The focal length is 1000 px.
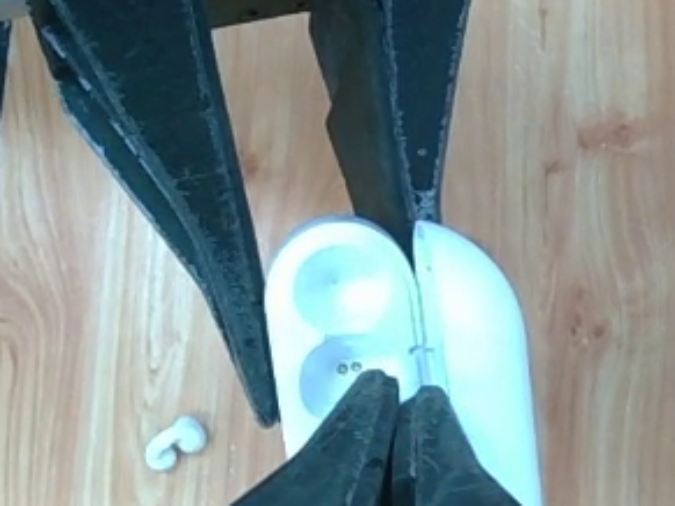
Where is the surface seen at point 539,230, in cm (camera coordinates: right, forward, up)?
(9.4, 45.4, 1.0)

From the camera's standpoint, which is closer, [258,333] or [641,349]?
[258,333]

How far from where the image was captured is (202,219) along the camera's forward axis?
0.16 metres

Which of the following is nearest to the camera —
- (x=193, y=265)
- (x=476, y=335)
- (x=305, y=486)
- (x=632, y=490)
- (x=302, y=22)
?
(x=305, y=486)

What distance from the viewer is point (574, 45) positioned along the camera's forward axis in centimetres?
46.9

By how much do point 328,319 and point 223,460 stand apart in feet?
1.01

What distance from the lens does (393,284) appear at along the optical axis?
154 millimetres

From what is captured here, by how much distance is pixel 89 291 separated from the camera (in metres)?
0.46

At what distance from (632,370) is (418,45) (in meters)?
0.32

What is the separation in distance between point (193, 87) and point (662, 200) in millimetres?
352

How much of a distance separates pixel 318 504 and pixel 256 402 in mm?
81

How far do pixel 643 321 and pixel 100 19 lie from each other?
1.170 feet

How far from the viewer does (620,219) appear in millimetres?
452

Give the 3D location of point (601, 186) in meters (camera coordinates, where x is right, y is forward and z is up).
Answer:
(0.124, 0.456, 0.031)

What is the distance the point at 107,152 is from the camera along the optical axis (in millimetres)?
192

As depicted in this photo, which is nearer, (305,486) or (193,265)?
(305,486)

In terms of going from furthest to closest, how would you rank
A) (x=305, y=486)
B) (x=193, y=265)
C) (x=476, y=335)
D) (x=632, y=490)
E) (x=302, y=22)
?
(x=302, y=22) > (x=632, y=490) > (x=193, y=265) > (x=476, y=335) > (x=305, y=486)

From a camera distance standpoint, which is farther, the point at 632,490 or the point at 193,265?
the point at 632,490

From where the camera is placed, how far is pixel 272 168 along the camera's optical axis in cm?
46.9

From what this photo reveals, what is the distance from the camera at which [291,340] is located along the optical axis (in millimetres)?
155

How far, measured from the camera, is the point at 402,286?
154 millimetres

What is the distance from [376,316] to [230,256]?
2.5 cm

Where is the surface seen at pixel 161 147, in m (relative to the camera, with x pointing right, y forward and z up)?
(-0.025, 0.149, 0.015)
